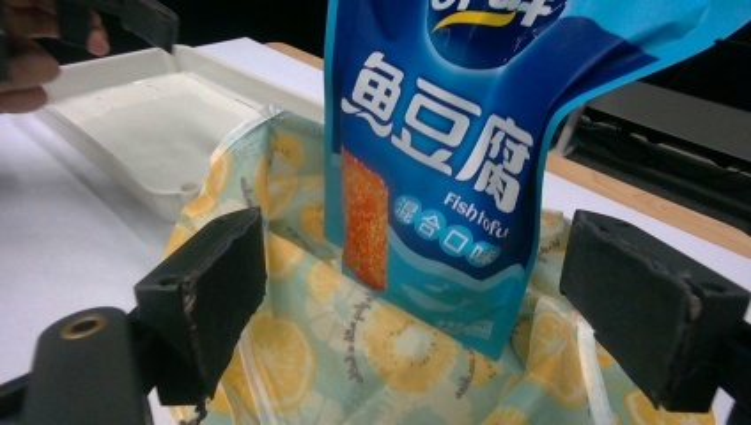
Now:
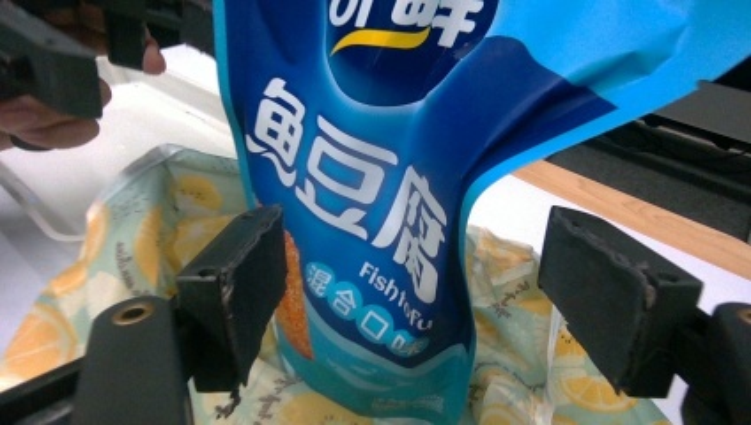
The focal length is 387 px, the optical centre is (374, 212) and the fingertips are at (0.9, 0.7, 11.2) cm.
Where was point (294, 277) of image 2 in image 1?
[380, 213]
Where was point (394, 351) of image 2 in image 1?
[471, 261]
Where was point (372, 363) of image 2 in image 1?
[446, 279]
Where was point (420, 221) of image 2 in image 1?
[504, 150]
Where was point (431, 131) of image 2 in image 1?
[512, 87]
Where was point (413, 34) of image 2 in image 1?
[504, 15]
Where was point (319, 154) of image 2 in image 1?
[417, 108]
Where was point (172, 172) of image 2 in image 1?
[275, 129]
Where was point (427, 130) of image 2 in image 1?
[509, 86]
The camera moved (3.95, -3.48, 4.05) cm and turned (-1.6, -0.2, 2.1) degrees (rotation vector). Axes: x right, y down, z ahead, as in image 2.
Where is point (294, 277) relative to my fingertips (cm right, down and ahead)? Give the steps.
Match in image 1: (380, 213)
Lens distortion: small
Without the rotation = (380, 213) rotated by (1.6, 0.2, -2.1) degrees = (381, 202)
Disparity in x = 381 - 294 = 87 px
Pixels from centre = 381 - 374 = 7 px
Depth = (focal length · move right - pixels from centre · move ahead) / disparity = (387 · 3.95 - 7 · 4.05) / 87 = (1528.65 - 28.35) / 87 = 1500.3 / 87 = 17.2 cm
Right of the camera = (x - centre x) · depth / focal length = (294 - 374) · 17.2 / 387 = -3.6 cm
Down from the camera = (y - centre y) · depth / focal length = (277 - 212) · 17.2 / 387 = 2.9 cm
Offset = (right, down, depth) - fingertips = (-3.6, 2.9, 17.2) - (0.9, 0.7, 11.2) = (-4.5, 2.2, 6.0) cm
Is that point where the fingertips would close? no
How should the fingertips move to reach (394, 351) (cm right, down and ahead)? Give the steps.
Match in image 1: (471, 261)
Lens distortion: small
Without the rotation = (471, 261) rotated by (1.6, 0.2, -2.1) degrees = (474, 246)
Disparity in y = 246 - 351 = -105 px
Pixels from centre = 246 - 212 = 34 px
Depth = (focal length · move down - pixels from centre · move ahead) / disparity = (387 · (-3.48) - 34 · 4.05) / (-105) = (-1346.76 - 137.7) / (-105) = -1484.46 / (-105) = 14.1 cm
Right of the camera = (x - centre x) · depth / focal length = (394 - 374) · 14.1 / 387 = 0.7 cm
Down from the camera = (y - centre y) · depth / focal length = (351 - 212) · 14.1 / 387 = 5.1 cm
Offset = (right, down, depth) - fingertips = (0.7, 5.1, 14.1) - (0.9, 0.7, 11.2) = (-0.2, 4.4, 2.9) cm
Is that point where the fingertips would close? no
